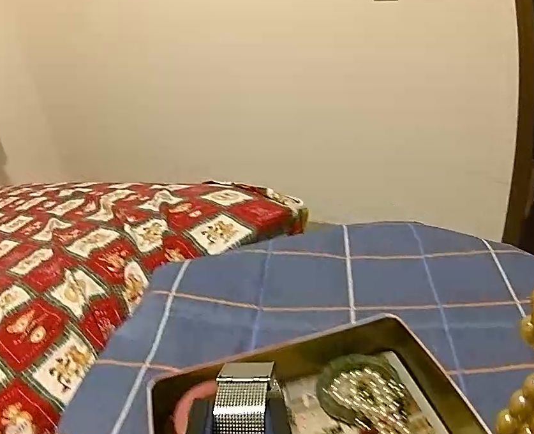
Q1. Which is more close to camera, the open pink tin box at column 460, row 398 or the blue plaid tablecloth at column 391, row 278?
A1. open pink tin box

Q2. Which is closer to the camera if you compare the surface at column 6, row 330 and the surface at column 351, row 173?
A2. surface at column 6, row 330

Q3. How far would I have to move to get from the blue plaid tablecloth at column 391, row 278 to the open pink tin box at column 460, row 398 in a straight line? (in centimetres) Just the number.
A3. 21.0

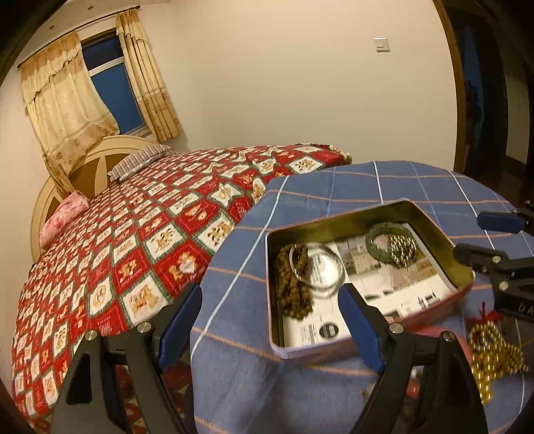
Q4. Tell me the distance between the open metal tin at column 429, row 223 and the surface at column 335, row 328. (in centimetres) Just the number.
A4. 16.4

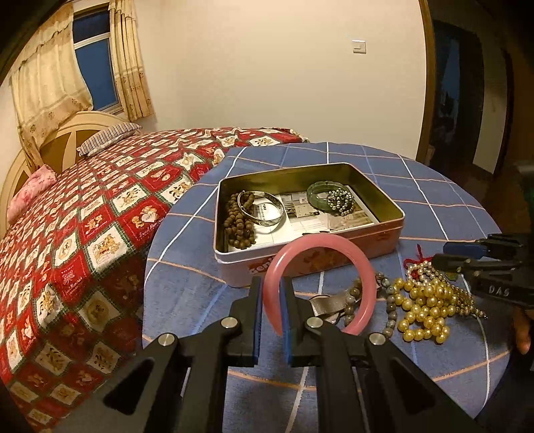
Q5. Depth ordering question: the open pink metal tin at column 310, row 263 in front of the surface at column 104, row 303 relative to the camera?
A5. yes

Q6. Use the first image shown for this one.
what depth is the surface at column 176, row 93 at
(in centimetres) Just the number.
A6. 171.0

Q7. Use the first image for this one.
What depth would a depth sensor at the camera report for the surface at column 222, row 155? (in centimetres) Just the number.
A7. 175.3

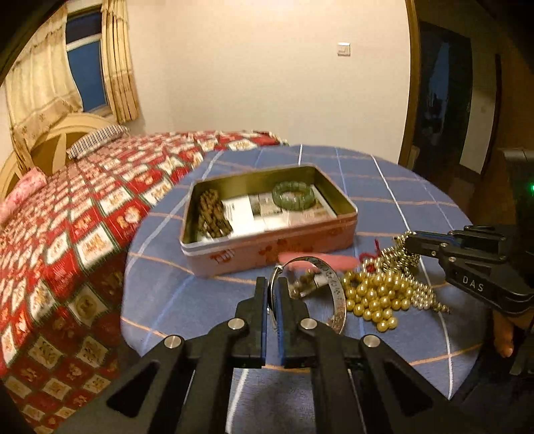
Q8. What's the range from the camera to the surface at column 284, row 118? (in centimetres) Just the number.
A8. 144.3

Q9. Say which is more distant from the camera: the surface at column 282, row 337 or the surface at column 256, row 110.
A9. surface at column 256, row 110

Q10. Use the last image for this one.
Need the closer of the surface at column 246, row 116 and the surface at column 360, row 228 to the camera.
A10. surface at column 360, row 228

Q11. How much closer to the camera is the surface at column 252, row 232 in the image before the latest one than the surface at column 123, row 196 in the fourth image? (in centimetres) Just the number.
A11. 13.5

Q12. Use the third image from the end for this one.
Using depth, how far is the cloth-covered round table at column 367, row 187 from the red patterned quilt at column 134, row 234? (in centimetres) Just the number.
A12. 55.0

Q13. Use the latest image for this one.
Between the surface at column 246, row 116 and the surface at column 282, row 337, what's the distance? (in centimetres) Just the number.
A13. 185.2

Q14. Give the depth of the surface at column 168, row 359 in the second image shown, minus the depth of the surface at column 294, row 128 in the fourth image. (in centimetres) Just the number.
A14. -139.5

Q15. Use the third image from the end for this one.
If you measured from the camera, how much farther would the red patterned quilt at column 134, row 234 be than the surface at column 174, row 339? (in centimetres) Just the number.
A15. 37.9

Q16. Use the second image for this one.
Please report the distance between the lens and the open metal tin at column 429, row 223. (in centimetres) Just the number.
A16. 19.1

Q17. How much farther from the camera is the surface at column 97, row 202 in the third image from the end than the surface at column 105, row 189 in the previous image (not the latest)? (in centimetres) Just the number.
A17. 72.5

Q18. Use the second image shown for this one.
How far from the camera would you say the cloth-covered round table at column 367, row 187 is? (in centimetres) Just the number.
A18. 34.9

